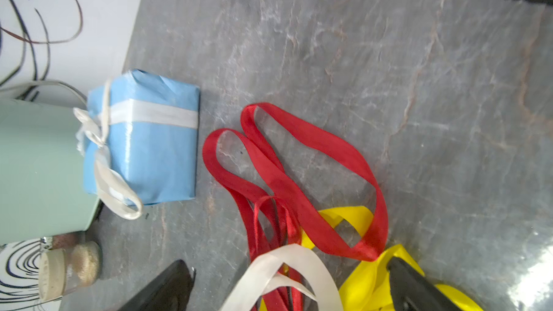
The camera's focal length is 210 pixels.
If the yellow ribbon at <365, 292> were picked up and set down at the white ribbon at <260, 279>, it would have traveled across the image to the left.
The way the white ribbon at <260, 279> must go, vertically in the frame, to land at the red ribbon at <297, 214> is up.
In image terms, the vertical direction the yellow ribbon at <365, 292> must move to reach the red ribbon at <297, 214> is up.
